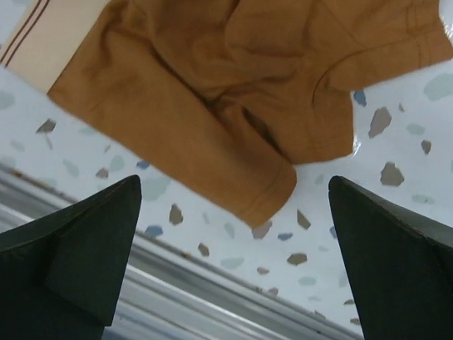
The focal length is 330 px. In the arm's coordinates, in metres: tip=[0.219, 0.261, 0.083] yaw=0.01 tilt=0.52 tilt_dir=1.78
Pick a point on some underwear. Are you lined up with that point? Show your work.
Underwear: at (217, 56)
Where the gripper would land: (244, 146)
Error right in the image: about -0.016 m
Error up in the image: about 0.051 m
Image right, in the arm's axes = (cos(yaw), sin(yaw)) = (cos(0.01), sin(0.01)) = (1.000, 0.010)
Image up, in the arm's axes = (-sin(yaw), cos(yaw)) = (-0.010, 1.000)
Move = error right * image right + error up * image up = -0.016 * (1.000, 0.010) + 0.051 * (-0.010, 1.000) = (-0.017, 0.051) m
Goal = tip + move = (0.219, 0.261) + (-0.017, 0.051) = (0.202, 0.312) m
Length of the move = sqrt((-0.017)^2 + 0.051^2) = 0.054 m
Lined up (within 0.02 m)? 0.054 >= 0.02, so no
